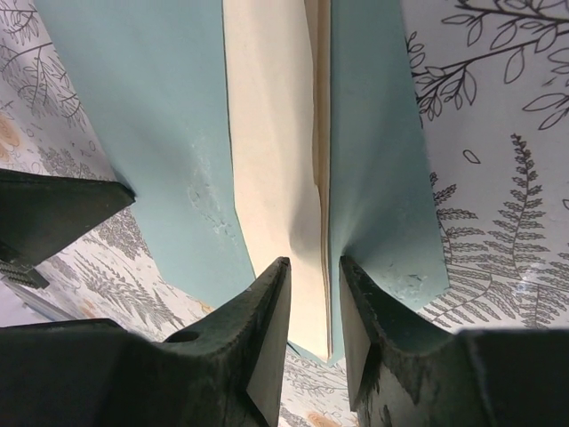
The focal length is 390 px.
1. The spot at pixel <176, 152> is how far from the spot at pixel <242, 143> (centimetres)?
Approx. 4.0cm
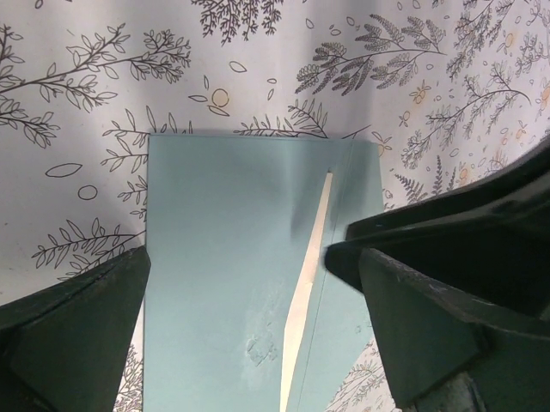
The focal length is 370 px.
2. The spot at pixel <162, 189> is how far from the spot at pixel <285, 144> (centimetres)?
Approx. 6.2cm
